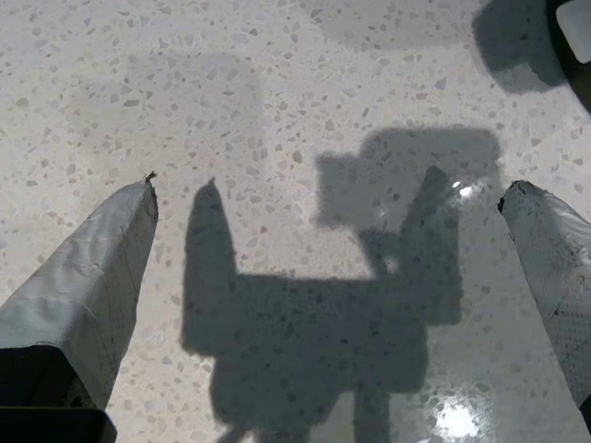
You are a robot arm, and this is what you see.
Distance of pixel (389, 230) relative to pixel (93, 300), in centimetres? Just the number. 10.6
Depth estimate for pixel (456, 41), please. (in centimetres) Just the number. 17.3
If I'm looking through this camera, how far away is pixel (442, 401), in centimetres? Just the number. 15.5
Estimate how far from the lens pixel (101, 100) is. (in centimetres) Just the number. 17.7
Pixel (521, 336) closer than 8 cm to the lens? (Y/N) N
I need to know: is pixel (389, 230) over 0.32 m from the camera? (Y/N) N
